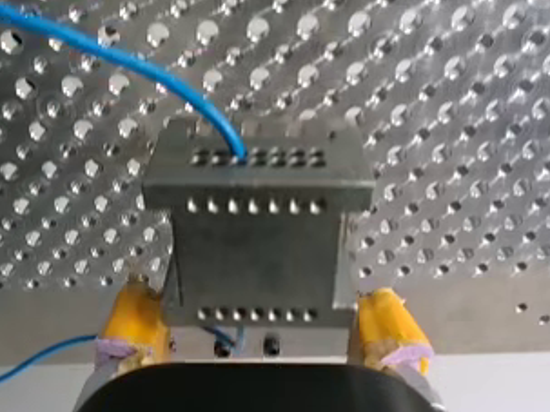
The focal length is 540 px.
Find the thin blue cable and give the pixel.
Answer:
(91, 46)

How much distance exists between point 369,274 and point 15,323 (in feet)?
0.670

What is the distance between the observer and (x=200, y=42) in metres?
0.223

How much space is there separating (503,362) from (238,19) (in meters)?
0.335

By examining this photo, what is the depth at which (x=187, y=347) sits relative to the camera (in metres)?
0.323

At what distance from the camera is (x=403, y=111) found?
24.2cm

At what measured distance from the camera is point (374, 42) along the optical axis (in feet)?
0.738

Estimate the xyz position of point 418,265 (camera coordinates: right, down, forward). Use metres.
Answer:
(0.075, 0.032, 0.290)

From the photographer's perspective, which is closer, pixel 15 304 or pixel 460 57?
pixel 460 57

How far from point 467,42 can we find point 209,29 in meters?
0.103

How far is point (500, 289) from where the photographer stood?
0.301 m

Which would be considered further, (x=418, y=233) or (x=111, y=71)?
(x=418, y=233)

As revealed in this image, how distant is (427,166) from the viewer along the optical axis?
257 millimetres

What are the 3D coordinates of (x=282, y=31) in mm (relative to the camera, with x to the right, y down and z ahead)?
(3, -70, 222)

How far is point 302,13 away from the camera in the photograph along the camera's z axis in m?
0.218

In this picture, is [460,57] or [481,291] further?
[481,291]

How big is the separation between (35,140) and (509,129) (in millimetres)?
212

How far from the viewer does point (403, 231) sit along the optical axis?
0.278m
